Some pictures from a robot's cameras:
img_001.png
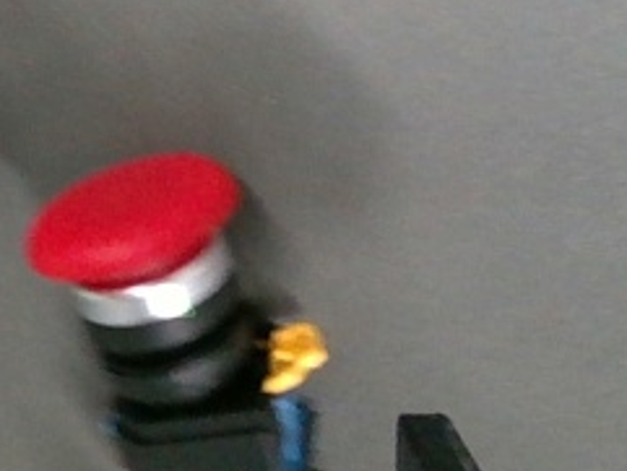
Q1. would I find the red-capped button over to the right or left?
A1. left

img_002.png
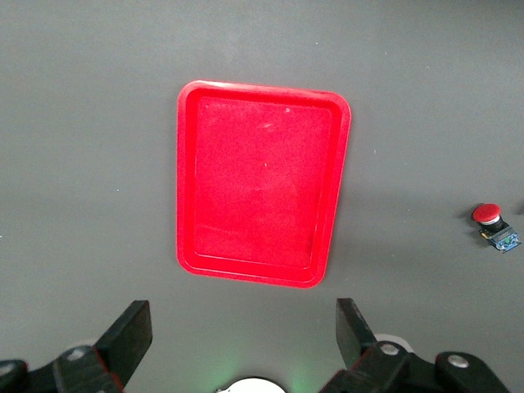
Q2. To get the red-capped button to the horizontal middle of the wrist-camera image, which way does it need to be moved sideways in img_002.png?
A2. left

